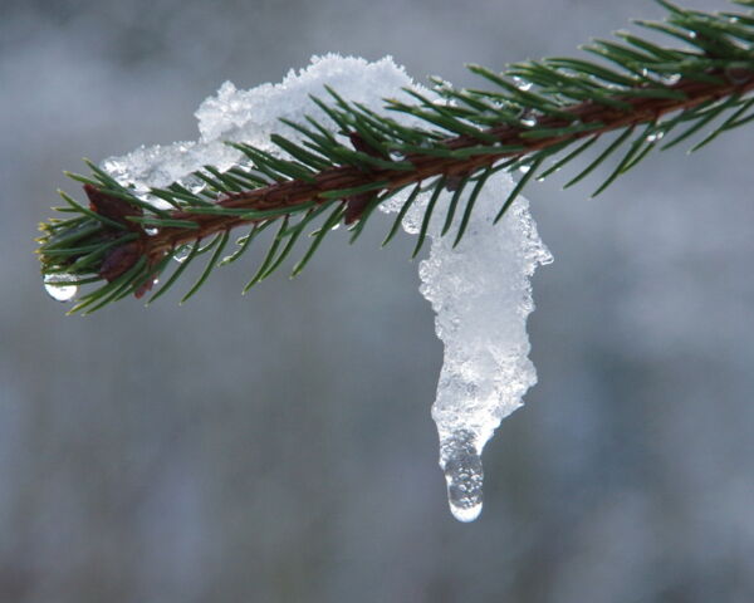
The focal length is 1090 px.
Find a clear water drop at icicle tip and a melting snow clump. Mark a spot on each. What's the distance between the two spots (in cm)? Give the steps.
Clear water drop at icicle tip: at (463, 475), depth ≈ 17.9 cm
Melting snow clump: at (446, 273), depth ≈ 16.9 cm
Gap in the image plane ≈ 3.3 cm
Depth gap = 17.9 − 16.9 = 1.0 cm
Total distance = √(gap in the image plane² + depth gap²) = √(3.3² + 1.0²) = 3.4 cm
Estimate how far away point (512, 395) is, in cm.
17.2
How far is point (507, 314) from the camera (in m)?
0.167
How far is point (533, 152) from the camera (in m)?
0.141
